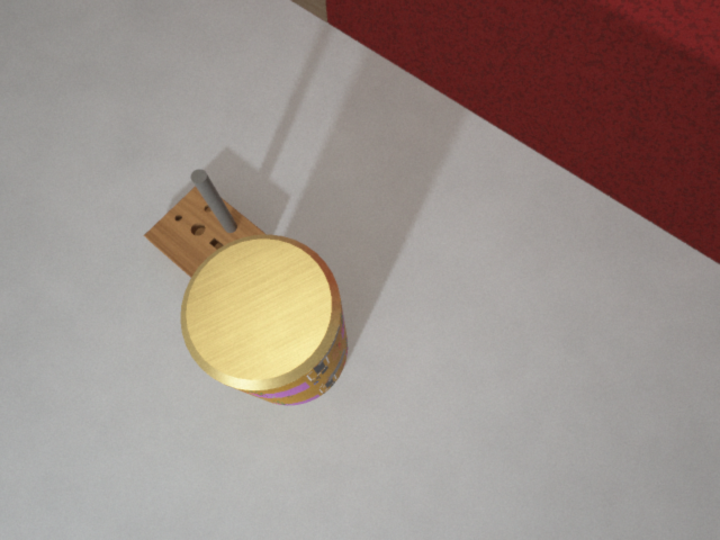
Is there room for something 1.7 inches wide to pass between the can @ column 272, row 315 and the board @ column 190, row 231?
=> No.
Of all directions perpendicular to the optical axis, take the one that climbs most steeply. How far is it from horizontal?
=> 19°.
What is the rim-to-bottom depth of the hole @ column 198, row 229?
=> 0.3 inches.
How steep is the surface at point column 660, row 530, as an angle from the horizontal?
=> 0°.
